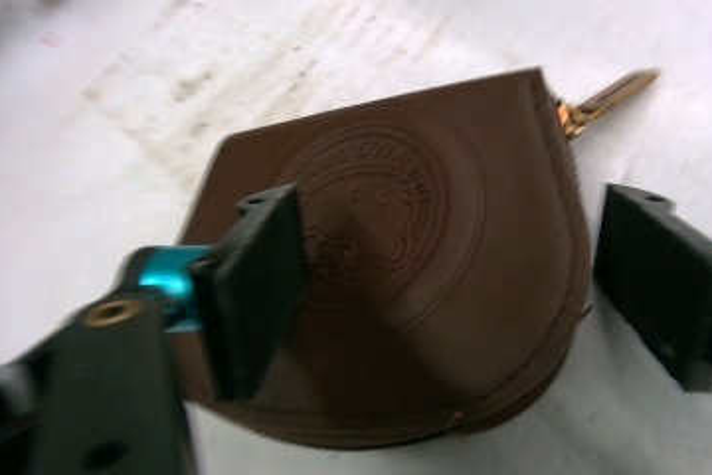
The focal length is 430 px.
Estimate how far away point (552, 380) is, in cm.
9.6
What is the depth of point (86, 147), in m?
0.207
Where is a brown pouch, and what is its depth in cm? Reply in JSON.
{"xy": [422, 351], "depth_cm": 8.8}
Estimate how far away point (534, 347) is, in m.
0.082
